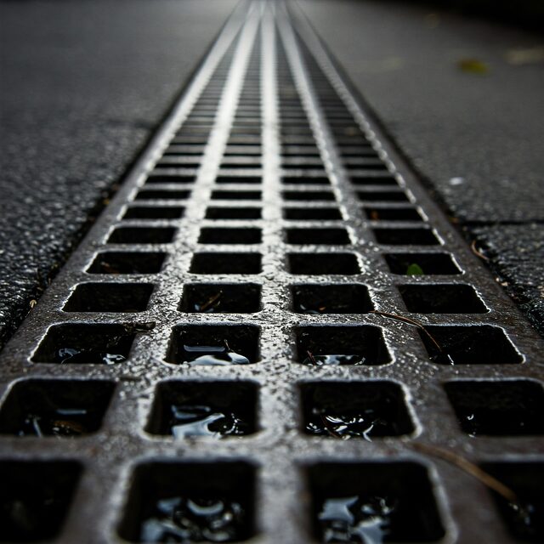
Please work out how wide the thin stick on grate at (467, 469) is.
about 2 mm

How long is the grate square hole at (183, 499), measured along its longest visible side?
about 25 mm

